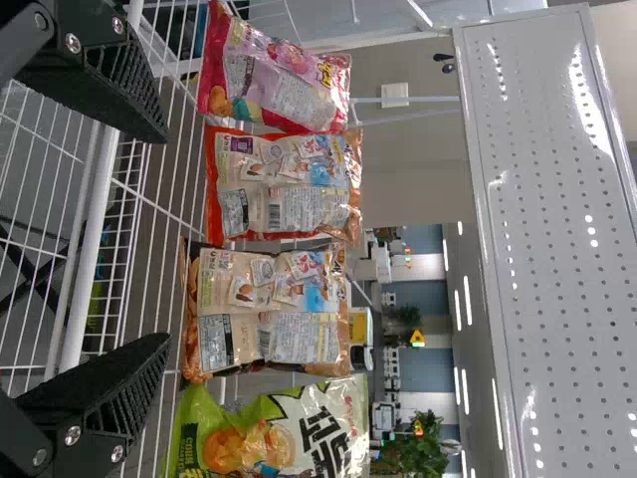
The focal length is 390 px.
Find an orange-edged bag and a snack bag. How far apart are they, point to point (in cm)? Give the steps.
Orange-edged bag: at (277, 186), depth ≈ 49.8 cm
Snack bag: at (260, 79), depth ≈ 52.4 cm
Gap across the image ≈ 15.0 cm
Depth gap = 52.4 - 49.8 = 2.6 cm
Straight-line distance = sqrt(gap across the image^2 + depth gap^2) = sqrt(15.0^2 + 2.6^2) = 15.2 cm
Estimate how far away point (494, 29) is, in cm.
58.6
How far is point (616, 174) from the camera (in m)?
0.492
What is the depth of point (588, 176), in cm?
49.8
